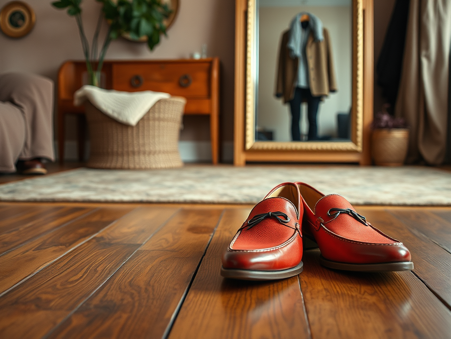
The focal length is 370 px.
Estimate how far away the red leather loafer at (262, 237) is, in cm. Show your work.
Opposite edges: (282, 183), (282, 278)
Real size ~ 14.8 cm
Size in pixels = 278 - 183 = 95 px
Depth = focal length * real size / size in pixels = 370 * 14.8 / 95 = 57.6 cm
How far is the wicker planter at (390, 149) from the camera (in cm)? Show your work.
Opposite edges: (371, 147), (408, 147)
Real size ~ 28.2 cm
Size in pixels = 408 - 371 = 37 px
Depth = focal length * real size / size in pixels = 370 * 28.2 / 37 = 282.0 cm
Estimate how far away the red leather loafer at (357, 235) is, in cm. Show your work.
Opposite edges: (296, 182), (408, 269)
Real size ~ 22.9 cm
Size in pixels = sqrt((408 - 296)**2 + (269 - 182)**2) = 142 px
Depth = focal length * real size / size in pixels = 370 * 22.9 / 142 = 59.7 cm
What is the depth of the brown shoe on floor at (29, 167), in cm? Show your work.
Opposite edges: (16, 166), (44, 166)
Real size ~ 15.7 cm
Size in pixels = 44 - 16 = 28 px
Depth = focal length * real size / size in pixels = 370 * 15.7 / 28 = 207.5 cm
